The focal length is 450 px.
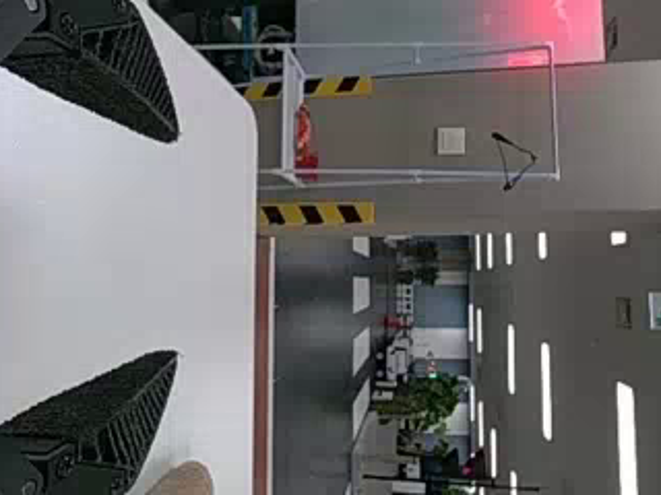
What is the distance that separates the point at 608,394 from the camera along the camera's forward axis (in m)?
3.961

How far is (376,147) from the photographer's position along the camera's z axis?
83.24 inches

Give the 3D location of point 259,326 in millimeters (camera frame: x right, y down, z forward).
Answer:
(-454, 511, 2902)

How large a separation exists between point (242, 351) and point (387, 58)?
1.951m

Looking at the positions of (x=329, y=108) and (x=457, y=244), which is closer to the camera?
(x=329, y=108)

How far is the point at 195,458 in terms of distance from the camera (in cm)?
45.5

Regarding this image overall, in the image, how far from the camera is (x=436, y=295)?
38.875 feet

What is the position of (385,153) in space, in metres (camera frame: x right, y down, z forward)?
(0.260, -0.444, 2.103)

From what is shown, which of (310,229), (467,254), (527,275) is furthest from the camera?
(467,254)

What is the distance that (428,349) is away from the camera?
11.724 m

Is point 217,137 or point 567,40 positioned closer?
point 217,137

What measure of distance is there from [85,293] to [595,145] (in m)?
2.138

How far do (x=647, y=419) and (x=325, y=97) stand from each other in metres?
3.333

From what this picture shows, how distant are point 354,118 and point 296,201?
0.487 metres

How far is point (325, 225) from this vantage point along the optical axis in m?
2.221

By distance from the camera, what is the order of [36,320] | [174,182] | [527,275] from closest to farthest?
[36,320], [174,182], [527,275]

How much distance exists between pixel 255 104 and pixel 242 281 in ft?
6.157

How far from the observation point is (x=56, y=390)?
0.292 m

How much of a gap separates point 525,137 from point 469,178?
1.052 ft

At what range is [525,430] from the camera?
7031mm

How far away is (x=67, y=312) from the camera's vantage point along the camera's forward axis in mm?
300

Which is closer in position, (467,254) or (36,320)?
(36,320)

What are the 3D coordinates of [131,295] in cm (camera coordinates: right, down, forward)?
(-15.8, 3.9, 36.1)
